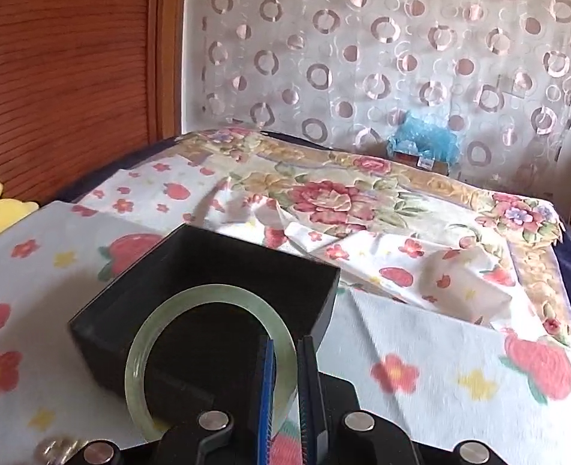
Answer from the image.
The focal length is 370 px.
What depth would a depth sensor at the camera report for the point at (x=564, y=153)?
about 1.57 metres
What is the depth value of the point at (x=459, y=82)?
about 1.68 metres
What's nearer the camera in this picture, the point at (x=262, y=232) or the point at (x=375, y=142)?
the point at (x=262, y=232)
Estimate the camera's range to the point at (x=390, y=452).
about 0.07 metres
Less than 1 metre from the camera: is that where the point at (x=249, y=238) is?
yes
